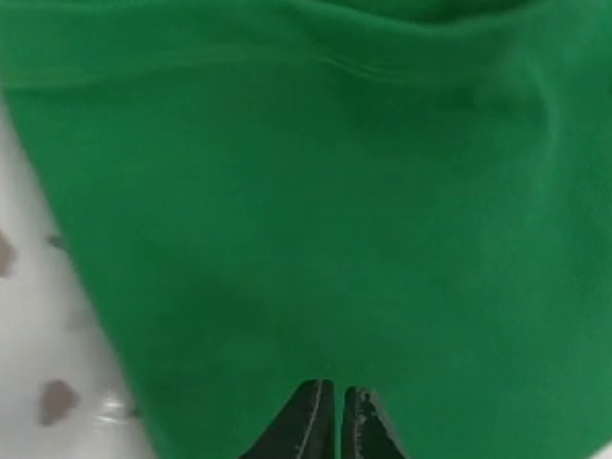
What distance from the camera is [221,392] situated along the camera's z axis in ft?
0.66

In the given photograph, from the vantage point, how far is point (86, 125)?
0.587 ft

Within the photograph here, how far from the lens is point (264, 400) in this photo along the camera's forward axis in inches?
8.03

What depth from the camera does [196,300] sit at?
0.633 ft

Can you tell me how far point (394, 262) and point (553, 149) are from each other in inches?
2.44

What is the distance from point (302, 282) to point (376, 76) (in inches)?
2.17

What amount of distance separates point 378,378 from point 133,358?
0.07 metres

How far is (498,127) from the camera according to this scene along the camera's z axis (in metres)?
0.22

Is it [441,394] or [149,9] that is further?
[441,394]

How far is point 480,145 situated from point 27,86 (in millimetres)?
116

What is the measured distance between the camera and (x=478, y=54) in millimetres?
208

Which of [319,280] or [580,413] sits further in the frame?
[580,413]

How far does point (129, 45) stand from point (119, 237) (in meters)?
0.04

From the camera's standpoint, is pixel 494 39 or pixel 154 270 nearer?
pixel 154 270

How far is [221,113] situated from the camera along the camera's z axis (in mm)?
189

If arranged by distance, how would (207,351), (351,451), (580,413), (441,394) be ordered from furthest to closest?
(580,413) > (441,394) > (207,351) > (351,451)

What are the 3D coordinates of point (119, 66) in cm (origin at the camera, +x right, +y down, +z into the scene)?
(-4.0, -3.5, 17.8)

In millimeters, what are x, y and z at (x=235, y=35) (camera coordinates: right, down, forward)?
(-16, -44, 185)

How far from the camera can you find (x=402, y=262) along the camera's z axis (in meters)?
0.21

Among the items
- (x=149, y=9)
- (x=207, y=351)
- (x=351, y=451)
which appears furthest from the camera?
(x=207, y=351)

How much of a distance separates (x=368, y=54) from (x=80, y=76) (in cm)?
6.8

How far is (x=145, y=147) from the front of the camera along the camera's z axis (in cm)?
18.4

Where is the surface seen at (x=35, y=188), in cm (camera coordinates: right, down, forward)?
(-6.1, -0.9, 18.6)
